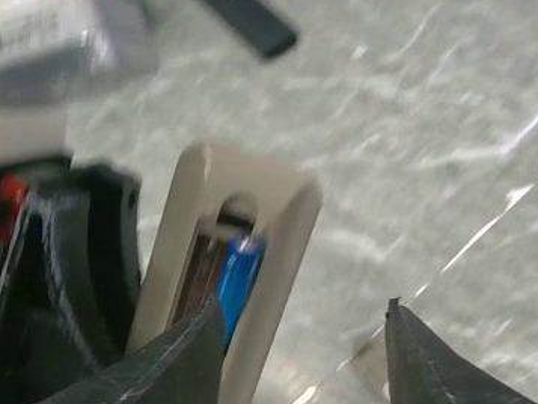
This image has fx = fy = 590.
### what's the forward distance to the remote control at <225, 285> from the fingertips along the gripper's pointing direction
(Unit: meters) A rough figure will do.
0.03 meters more.

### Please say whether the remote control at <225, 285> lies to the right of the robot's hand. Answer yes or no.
No

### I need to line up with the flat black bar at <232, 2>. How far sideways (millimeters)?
75 millimeters to the left, roughly.

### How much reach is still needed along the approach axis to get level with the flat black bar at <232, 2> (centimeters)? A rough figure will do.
Around 40 centimeters forward.

